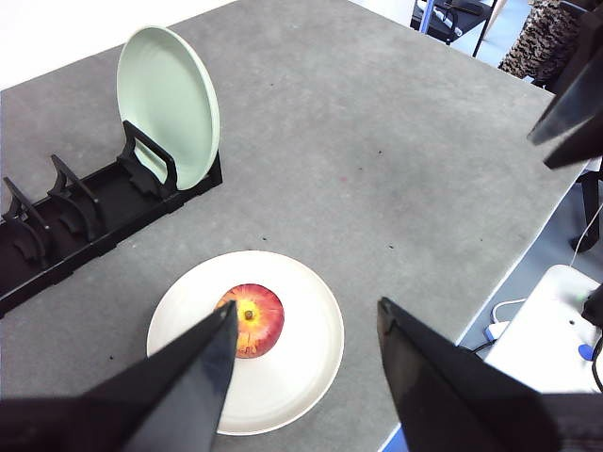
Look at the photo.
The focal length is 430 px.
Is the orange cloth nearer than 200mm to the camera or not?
Not in the image
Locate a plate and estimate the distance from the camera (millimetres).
[301, 377], 439mm
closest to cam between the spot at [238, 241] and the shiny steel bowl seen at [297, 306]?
Not in frame
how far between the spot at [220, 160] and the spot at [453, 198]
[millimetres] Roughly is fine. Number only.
346
